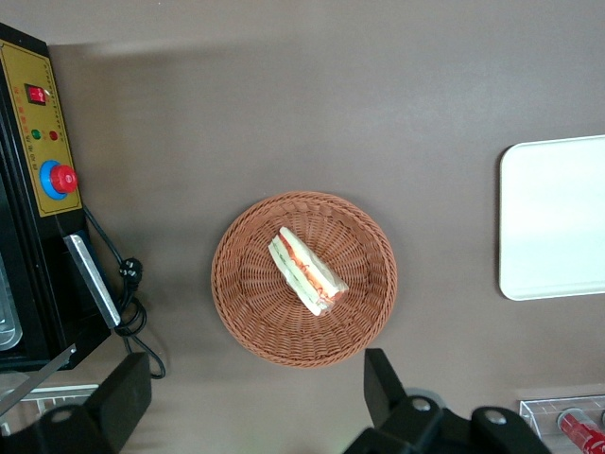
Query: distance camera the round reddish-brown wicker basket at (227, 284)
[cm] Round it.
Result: 59
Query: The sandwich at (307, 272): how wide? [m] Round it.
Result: 0.06
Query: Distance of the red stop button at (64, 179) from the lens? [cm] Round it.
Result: 54
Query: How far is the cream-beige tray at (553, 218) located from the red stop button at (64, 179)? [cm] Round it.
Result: 77
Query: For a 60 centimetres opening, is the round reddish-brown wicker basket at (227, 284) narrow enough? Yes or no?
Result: Yes.
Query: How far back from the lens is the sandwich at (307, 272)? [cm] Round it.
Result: 53
